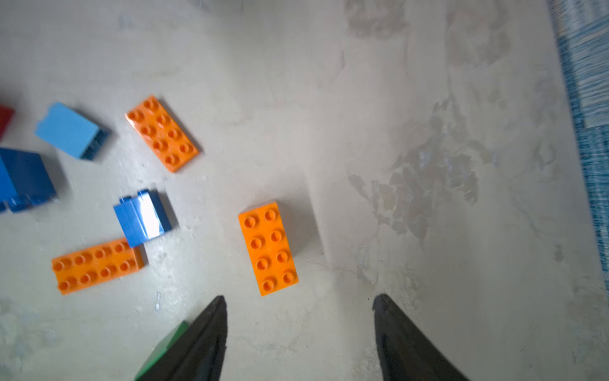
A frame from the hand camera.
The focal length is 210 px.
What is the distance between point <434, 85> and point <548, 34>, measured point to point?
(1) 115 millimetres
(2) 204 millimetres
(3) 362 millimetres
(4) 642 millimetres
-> 2
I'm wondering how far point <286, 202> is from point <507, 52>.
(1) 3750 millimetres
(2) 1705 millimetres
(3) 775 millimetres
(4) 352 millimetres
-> 4
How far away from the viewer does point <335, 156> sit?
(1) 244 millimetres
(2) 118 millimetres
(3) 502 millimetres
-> 1
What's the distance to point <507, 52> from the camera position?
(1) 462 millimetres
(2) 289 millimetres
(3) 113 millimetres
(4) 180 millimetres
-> 2
